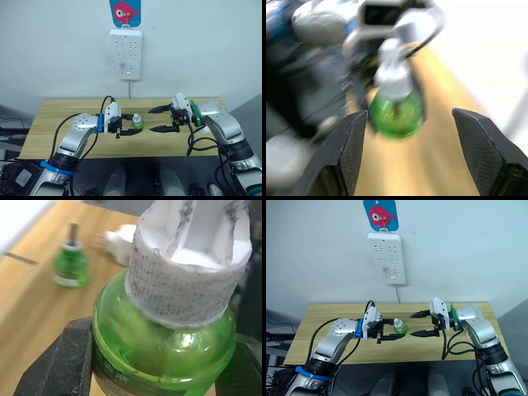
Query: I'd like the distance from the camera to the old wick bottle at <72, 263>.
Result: Roughly 35.0 cm.
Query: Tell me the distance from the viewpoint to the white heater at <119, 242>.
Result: Depth: 42.2 cm.
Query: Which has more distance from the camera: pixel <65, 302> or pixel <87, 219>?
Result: Pixel <87, 219> is more distant.
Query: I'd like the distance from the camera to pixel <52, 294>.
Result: It's 36.5 cm away.
